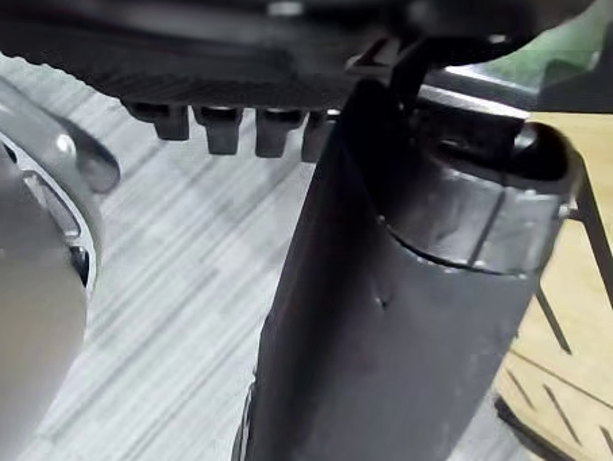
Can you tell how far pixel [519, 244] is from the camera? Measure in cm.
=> ~4.9 cm
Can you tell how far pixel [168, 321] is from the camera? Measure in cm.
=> ~72.3 cm
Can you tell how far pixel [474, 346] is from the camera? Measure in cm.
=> ~5.5 cm
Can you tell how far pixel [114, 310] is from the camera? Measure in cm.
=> ~67.2 cm
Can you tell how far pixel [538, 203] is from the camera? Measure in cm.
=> ~4.7 cm
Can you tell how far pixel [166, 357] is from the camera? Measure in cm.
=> ~74.1 cm
